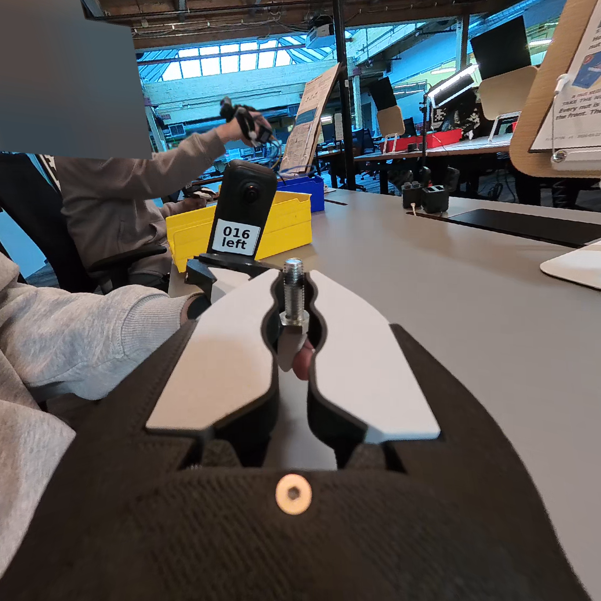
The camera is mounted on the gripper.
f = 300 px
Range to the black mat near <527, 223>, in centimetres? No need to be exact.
Approximately 54 centimetres.

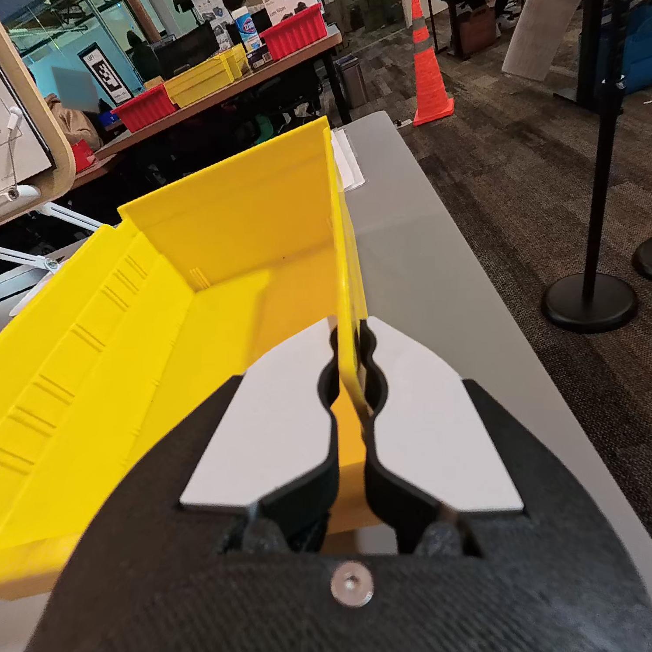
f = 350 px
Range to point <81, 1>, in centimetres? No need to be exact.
Approximately 535 centimetres.

